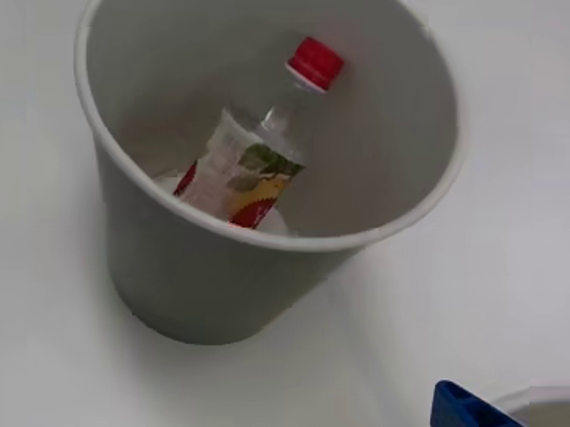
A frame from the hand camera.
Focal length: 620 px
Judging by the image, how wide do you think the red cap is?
1.2 inches
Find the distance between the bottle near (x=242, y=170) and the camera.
15.6 inches
